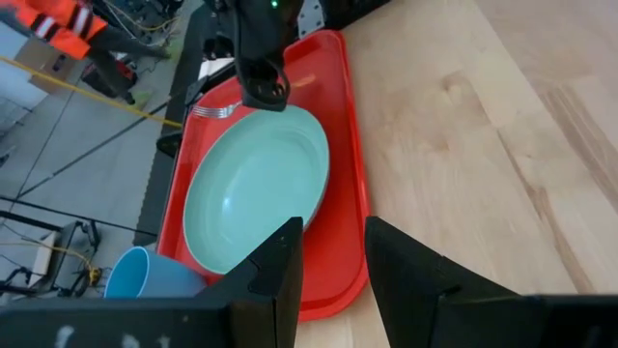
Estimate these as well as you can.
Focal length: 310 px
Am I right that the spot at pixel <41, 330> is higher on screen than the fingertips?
No.
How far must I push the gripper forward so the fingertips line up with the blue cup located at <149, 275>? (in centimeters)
Around 18.5 cm to go.
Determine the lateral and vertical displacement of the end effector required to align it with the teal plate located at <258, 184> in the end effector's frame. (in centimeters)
To center the teal plate located at <258, 184> on the tool axis, the gripper moves 8.9 cm to the left and 11.0 cm down.
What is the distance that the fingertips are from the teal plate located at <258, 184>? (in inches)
The teal plate located at <258, 184> is 14.2 in away.
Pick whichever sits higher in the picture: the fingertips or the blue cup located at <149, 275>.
In the picture, the fingertips appear higher than the blue cup located at <149, 275>.
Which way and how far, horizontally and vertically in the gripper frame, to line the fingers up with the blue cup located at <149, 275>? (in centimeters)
To center the blue cup located at <149, 275> on the tool axis, the gripper moves 18.8 cm to the left and 16.2 cm down.
